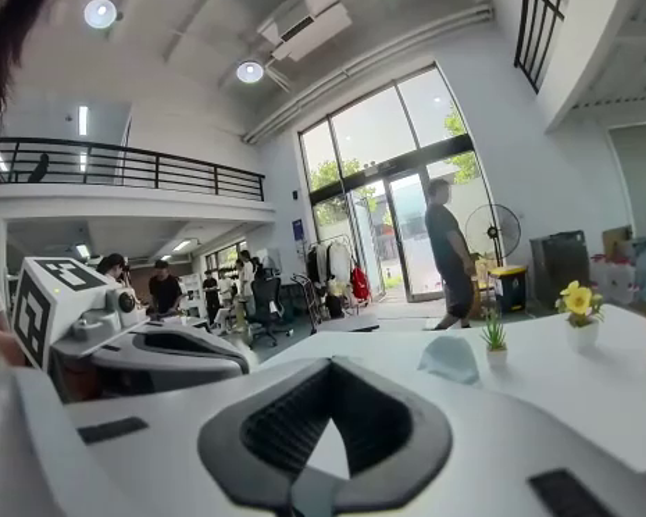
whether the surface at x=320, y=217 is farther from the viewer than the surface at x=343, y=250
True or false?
true

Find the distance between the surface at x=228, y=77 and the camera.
11.5 ft

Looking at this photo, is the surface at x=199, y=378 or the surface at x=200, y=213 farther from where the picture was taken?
the surface at x=200, y=213

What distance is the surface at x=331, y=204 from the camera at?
14.5 ft

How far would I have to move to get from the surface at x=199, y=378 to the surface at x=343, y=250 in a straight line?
12.7 ft

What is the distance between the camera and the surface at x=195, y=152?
12.1 ft

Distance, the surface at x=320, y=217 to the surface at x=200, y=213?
8.1 ft

